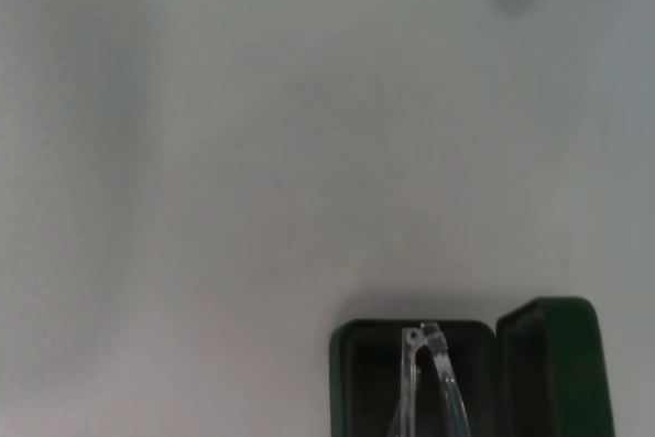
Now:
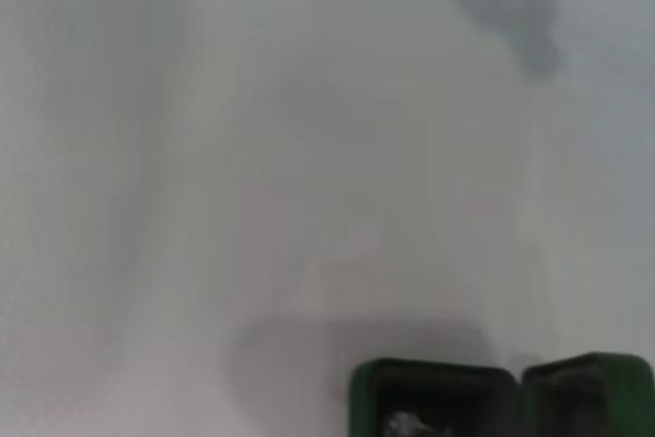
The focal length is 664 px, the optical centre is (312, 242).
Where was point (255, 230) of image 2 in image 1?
[230, 211]
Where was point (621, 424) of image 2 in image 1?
[563, 363]
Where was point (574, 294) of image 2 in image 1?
[561, 243]
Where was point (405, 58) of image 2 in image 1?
[371, 29]
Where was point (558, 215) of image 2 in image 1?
[540, 166]
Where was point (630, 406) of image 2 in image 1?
[572, 345]
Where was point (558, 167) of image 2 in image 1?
[539, 119]
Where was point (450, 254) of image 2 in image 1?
[427, 216]
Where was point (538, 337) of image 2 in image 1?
[524, 288]
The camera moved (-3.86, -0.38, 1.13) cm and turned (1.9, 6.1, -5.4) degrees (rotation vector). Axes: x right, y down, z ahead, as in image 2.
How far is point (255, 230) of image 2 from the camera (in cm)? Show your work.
In image 1: (230, 211)
Lens distortion: small
Without the rotation = (230, 211) rotated by (-1.9, -6.1, 5.4) degrees = (160, 222)
Shift in x = 160 - 255 = -95 px
Pixels from centre = 160 - 312 = -152 px
Depth = (focal length * move right - pixels from centre * move ahead) / shift = (664 * (-3.86) - (-152) * 1.13) / (-95) = (-2563.04 - (-171.76)) / (-95) = -2391.28 / (-95) = 25.2 cm
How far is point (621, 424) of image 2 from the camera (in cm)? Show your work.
In image 1: (563, 363)
Lens distortion: small
Without the rotation = (563, 363) rotated by (-1.9, -6.1, 5.4) degrees = (474, 401)
Shift in x = 474 - 621 = -147 px
Pixels from centre = 474 - 312 = 162 px
Depth = (focal length * move right - pixels from centre * move ahead) / shift = (664 * (-3.86) - 162 * 1.13) / (-147) = (-2563.04 - 183.06) / (-147) = -2746.1 / (-147) = 18.7 cm
